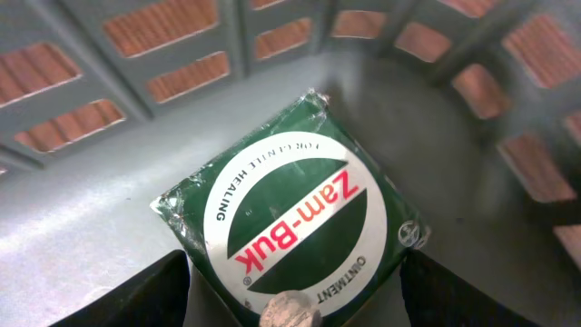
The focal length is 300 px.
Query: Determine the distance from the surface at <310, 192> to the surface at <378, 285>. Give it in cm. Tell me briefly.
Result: They're about 3.6 cm apart.
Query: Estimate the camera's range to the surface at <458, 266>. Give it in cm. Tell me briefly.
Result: Depth: 11.6 cm.
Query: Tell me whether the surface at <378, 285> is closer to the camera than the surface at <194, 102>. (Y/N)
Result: Y.
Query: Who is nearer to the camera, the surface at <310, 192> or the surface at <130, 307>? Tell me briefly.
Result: The surface at <130, 307>.
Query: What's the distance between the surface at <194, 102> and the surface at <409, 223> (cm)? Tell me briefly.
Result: That's roughly 8.8 cm.
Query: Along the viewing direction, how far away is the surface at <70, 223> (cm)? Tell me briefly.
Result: It's about 10.2 cm away.
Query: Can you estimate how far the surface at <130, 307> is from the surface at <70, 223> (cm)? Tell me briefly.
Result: Approximately 5.5 cm.
